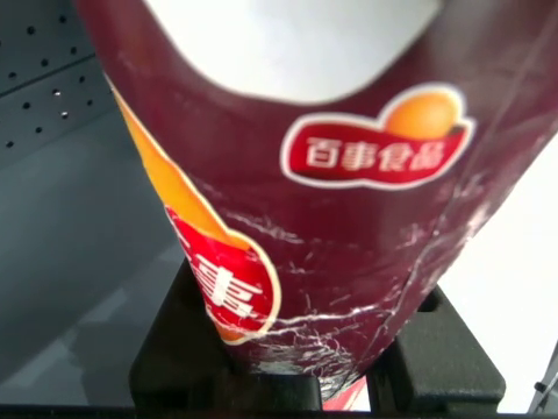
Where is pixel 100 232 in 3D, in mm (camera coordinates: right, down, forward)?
(-129, 16, 270)

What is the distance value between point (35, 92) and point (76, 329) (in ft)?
0.610

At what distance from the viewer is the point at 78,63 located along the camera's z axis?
0.305 m

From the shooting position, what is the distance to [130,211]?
0.287m

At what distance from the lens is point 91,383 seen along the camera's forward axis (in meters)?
0.209

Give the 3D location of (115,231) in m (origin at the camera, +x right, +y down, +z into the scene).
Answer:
(-0.119, 0.016, 0.273)

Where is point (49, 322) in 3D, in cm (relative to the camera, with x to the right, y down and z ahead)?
(-14.0, 6.9, 22.5)

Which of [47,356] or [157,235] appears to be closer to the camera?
[47,356]

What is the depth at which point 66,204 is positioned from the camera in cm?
28.0

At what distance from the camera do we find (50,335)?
0.723 ft

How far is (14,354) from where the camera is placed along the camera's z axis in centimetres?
21.1

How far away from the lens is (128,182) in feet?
0.996

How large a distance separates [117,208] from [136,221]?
0.019m

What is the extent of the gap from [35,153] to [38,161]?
11 millimetres

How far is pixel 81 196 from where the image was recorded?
0.943 ft

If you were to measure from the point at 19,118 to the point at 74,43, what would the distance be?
7.2 centimetres

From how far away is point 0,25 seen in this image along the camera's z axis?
24.6 cm

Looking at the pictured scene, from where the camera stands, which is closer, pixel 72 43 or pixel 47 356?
pixel 47 356

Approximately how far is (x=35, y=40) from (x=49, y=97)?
45 millimetres

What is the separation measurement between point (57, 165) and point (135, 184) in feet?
0.217
